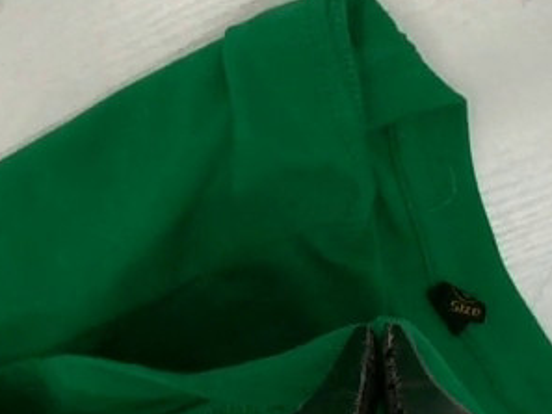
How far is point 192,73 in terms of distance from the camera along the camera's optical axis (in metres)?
0.221

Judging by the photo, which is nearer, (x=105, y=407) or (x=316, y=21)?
(x=316, y=21)

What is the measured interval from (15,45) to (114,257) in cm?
6.7

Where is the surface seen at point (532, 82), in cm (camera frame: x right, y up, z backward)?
(8.1, 4.0, -22.4)

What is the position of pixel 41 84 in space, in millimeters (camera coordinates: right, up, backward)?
(-66, 35, -224)

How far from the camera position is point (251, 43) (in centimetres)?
21.4

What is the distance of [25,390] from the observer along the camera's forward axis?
24.0 cm

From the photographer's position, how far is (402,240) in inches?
9.19

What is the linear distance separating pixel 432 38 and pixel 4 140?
130 millimetres

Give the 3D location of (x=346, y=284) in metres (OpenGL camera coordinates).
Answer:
(0.023, -0.025, -0.235)

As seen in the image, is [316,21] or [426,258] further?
[426,258]

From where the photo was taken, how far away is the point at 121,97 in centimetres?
22.4

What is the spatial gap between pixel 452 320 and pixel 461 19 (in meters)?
0.097

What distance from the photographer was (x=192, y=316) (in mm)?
239

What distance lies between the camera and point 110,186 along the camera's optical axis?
0.229m

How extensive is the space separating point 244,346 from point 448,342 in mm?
68

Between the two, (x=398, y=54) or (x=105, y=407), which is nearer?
(x=398, y=54)

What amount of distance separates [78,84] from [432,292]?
0.413 ft

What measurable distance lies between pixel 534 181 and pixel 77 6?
14.8cm

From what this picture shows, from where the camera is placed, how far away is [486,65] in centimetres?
22.3

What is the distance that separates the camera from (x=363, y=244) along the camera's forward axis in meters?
0.231
